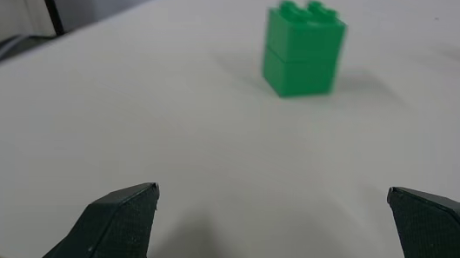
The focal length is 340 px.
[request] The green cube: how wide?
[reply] Approximately 0.044 m
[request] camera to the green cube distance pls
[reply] Approximately 0.182 m
